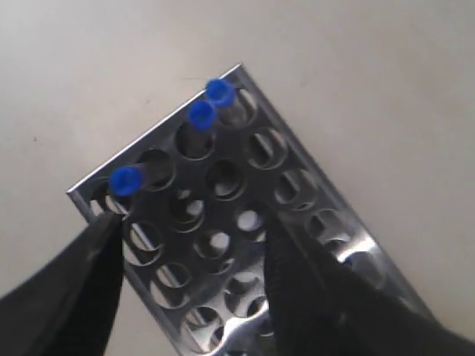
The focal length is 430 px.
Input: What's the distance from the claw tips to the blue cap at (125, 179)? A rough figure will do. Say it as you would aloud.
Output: three inches
